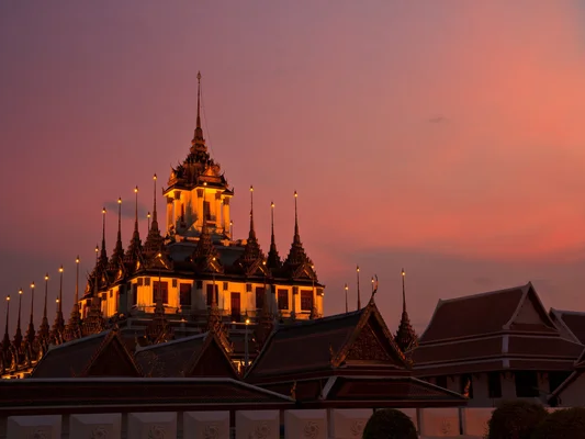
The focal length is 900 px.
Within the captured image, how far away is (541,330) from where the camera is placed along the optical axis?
47524 millimetres

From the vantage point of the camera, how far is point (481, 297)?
50532mm

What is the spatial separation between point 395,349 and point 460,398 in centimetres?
328

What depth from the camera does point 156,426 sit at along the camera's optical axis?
23.9 meters

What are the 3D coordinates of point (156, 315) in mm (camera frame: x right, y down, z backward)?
(-9853, 6957, -65532)

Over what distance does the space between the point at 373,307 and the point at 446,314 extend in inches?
853

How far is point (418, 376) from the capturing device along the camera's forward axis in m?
49.7

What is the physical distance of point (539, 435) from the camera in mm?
18052

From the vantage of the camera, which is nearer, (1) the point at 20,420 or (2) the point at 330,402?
(1) the point at 20,420

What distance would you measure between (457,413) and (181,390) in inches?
369

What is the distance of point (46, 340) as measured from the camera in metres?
78.3

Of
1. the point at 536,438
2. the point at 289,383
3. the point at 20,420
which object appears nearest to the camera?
the point at 536,438

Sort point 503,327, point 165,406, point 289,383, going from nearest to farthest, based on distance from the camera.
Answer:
point 165,406, point 289,383, point 503,327

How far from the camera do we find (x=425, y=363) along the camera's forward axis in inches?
1969

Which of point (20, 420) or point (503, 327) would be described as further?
point (503, 327)

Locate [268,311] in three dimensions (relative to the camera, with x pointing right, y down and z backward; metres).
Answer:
(-2.02, 7.69, -75.73)

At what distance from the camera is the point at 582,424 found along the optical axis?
17385mm

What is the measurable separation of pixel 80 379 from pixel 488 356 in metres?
25.1

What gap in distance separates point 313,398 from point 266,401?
1589mm

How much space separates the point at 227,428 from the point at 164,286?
54363 mm

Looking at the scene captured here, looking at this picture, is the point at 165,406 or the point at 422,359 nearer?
the point at 165,406

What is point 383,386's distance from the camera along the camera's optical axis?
31.5 m

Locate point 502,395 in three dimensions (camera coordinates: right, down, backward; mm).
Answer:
(10790, 9069, -46310)
